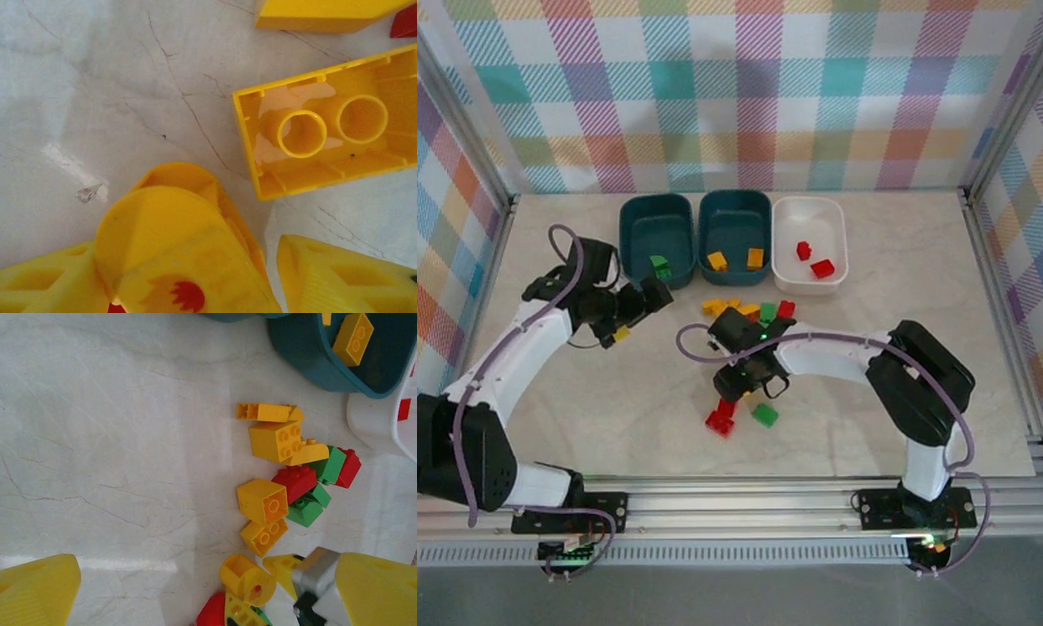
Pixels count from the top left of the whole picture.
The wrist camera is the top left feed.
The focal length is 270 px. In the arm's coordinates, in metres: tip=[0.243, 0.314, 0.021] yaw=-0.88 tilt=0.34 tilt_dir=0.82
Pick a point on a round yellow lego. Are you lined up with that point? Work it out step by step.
Round yellow lego: at (174, 230)
Going straight down, the gripper lands at: (195, 249)
Gap right in the picture ≈ -0.004 m
Gap up in the picture ≈ 0.017 m
Picture right, in the arm's axes = (cos(yaw), sin(yaw)) = (cos(-0.88), sin(-0.88)) = (0.637, -0.771)
Picture up, in the arm's axes = (-sin(yaw), cos(yaw)) = (0.771, 0.637)
Move = gap right · picture right + gap up · picture up = -0.004 · (0.637, -0.771) + 0.017 · (0.771, 0.637) = (0.011, 0.014) m
Goal = tip + move = (0.243, 0.314) + (0.011, 0.014) = (0.254, 0.328) m
Distance to move = √(0.011² + 0.014²) = 0.018 m
Lined up (within 0.02 m)? 0.018 < 0.02, so yes
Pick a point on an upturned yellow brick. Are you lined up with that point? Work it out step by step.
Upturned yellow brick: at (327, 119)
Going straight down, the gripper lands at: (195, 249)
Gap right in the picture ≈ 0.038 m
Gap up in the picture ≈ 0.044 m
Picture right, in the arm's axes = (cos(yaw), sin(yaw)) = (cos(-0.88), sin(-0.88)) = (0.637, -0.771)
Picture up, in the arm's axes = (-sin(yaw), cos(yaw)) = (0.771, 0.637)
Move = gap right · picture right + gap up · picture up = 0.038 · (0.637, -0.771) + 0.044 · (0.771, 0.637) = (0.058, -0.001) m
Goal = tip + move = (0.243, 0.314) + (0.058, -0.001) = (0.301, 0.313) m
Distance to move = √(0.058² + (-0.001)²) = 0.058 m
Lined up (within 0.02 m)? 0.058 ≥ 0.02, so no
